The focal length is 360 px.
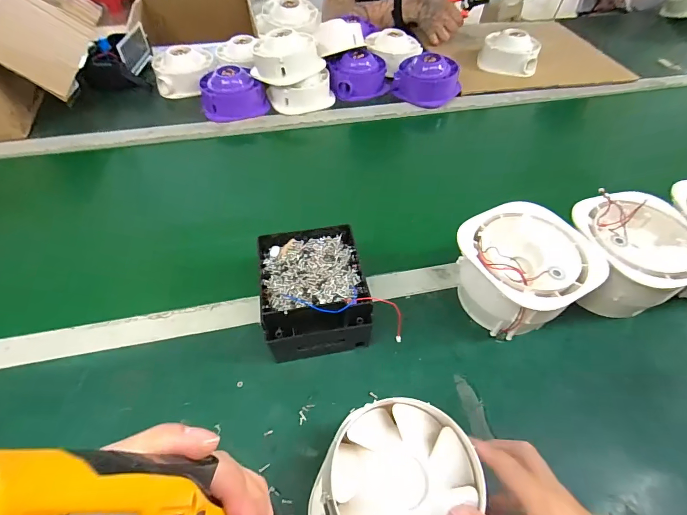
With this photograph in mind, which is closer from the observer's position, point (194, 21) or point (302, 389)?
point (302, 389)

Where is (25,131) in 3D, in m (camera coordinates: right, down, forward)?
(-0.611, -0.242, 0.691)

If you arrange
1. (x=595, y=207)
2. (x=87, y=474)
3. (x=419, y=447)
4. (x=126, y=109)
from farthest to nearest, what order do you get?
(x=126, y=109) > (x=595, y=207) > (x=419, y=447) > (x=87, y=474)

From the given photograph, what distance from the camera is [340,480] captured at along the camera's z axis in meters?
0.289

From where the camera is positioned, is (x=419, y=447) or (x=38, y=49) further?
(x=38, y=49)

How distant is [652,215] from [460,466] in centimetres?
41.8

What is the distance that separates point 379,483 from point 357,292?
18.8cm

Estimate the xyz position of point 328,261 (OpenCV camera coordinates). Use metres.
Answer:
(-0.017, 0.005, 0.426)

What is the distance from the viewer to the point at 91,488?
0.293 ft

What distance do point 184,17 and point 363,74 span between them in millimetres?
1146

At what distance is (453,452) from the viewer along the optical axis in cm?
28.5

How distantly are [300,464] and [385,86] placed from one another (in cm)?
80.4

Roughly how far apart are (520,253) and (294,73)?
1.853 ft

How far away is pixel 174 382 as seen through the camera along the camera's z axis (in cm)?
39.2

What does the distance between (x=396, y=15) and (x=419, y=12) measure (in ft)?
0.218

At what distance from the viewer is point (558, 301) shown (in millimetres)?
377

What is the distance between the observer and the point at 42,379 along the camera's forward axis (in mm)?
386

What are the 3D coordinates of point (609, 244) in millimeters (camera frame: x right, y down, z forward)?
(310, -15, 419)

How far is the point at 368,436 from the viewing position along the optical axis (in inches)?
12.09

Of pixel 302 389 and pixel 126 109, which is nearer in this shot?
pixel 302 389

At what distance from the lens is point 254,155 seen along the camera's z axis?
0.863 meters

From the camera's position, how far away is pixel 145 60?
83.1cm

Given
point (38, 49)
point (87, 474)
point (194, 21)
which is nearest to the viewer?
point (87, 474)
